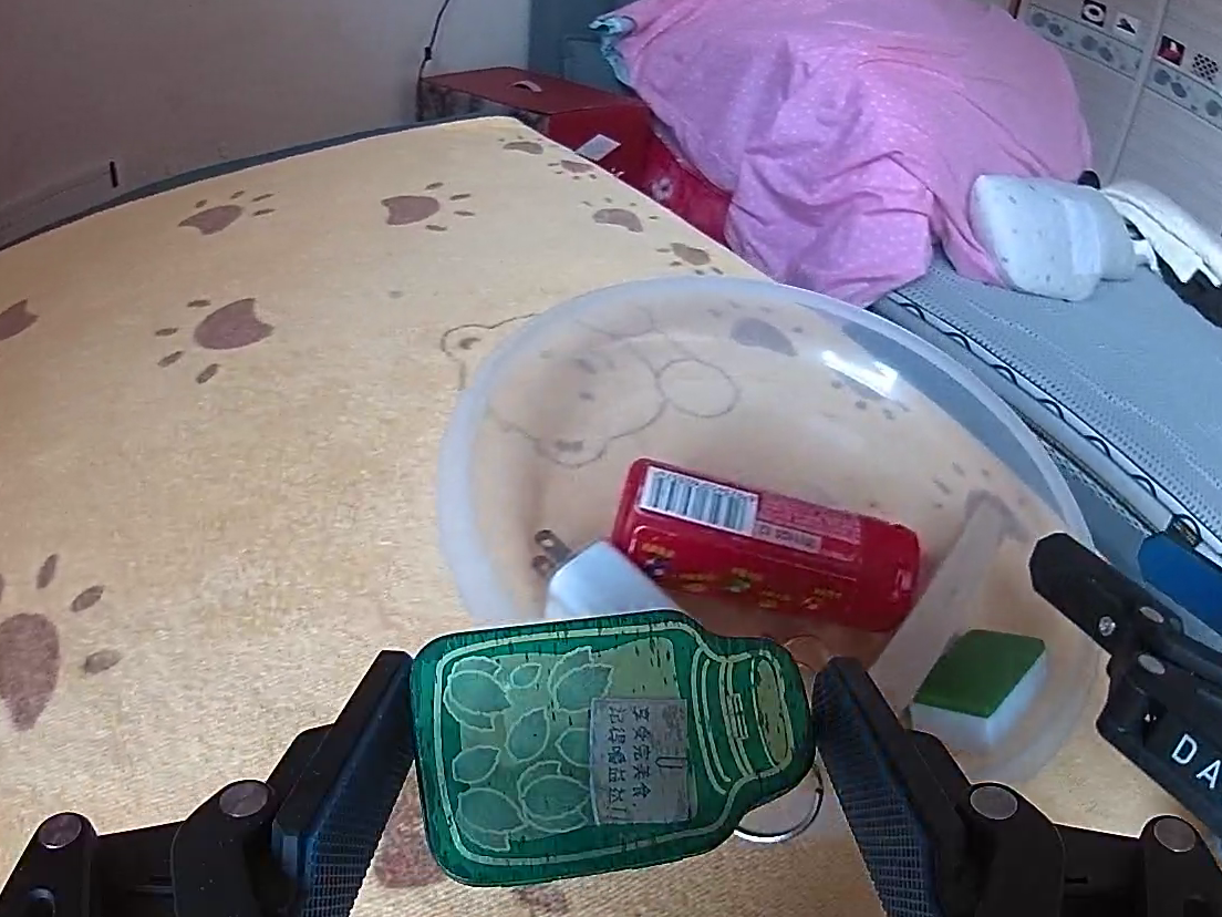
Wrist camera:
> If a vertical crop line were drawn between the white plug adapter and the green-and-white block at (981, 683), which side, left or right, should you keep to retain the green-and-white block at (981, 683)?
right
> Suppose the frame were flipped horizontally; would the green-and-white block at (981, 683) then be leftward of the white plug adapter?
yes
